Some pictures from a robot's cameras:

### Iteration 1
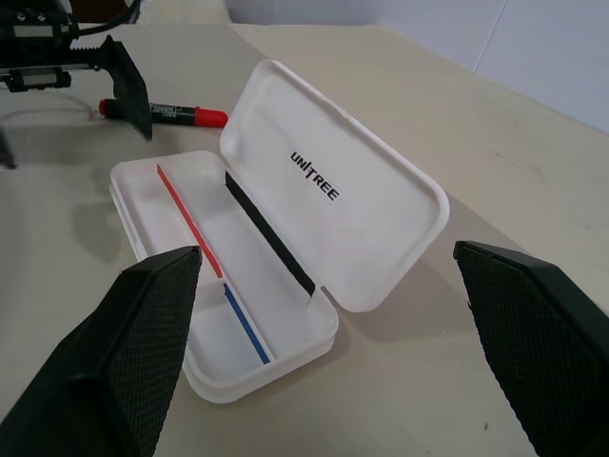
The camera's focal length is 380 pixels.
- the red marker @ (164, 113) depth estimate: 38.3 cm.
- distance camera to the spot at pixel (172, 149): 36.9 cm.
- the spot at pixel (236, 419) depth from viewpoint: 18.7 cm.

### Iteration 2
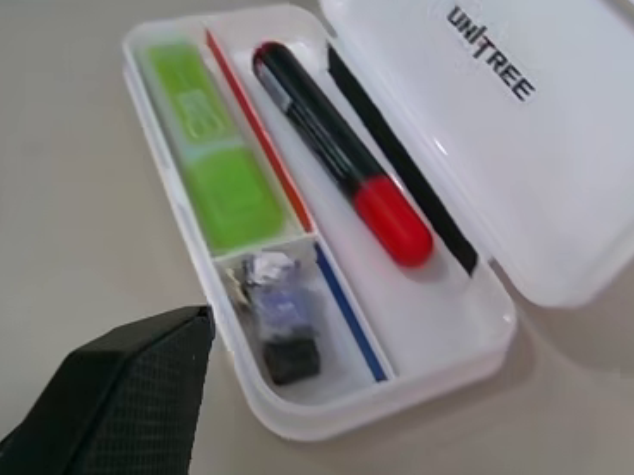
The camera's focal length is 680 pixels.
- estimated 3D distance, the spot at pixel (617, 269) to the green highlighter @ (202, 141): 16.0 cm.
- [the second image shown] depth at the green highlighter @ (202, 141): 27.1 cm.
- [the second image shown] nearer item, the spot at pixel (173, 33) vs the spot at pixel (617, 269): The spot at pixel (617, 269).
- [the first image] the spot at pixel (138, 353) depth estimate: 6.3 cm.
